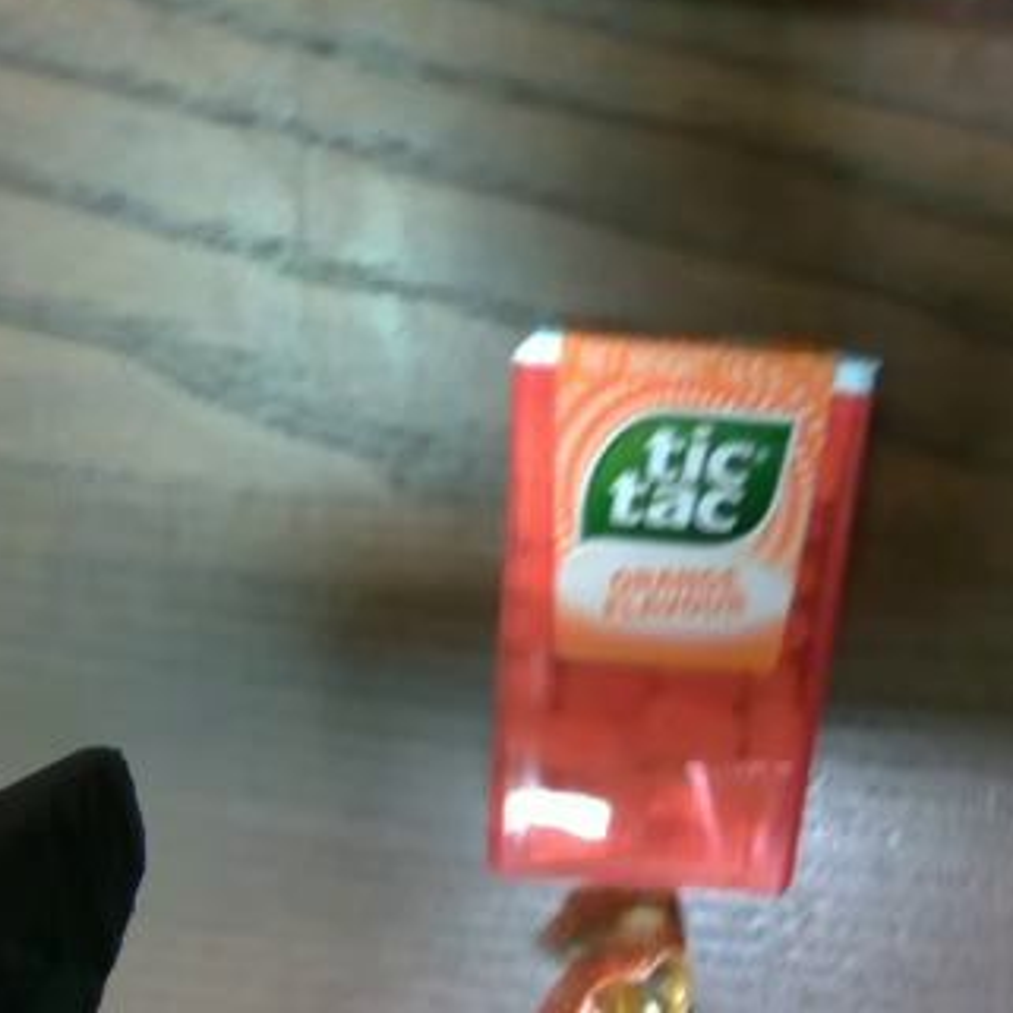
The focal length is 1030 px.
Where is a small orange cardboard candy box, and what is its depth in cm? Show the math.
Position in the image: (683, 440)
Opposite edges: (502, 602), (835, 625)
Size in pixels = sqrt((835 - 502)^2 + (625 - 602)^2) = 334 px
Actual size: about 3.7 cm
Depth = focal length * actual size / size in pixels = 1030 * 3.7 / 334 = 11.4 cm
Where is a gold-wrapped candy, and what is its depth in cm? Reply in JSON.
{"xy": [613, 932], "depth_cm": 13.2}
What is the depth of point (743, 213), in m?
0.12
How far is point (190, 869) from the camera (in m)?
0.13
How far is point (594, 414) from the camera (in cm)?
10.7
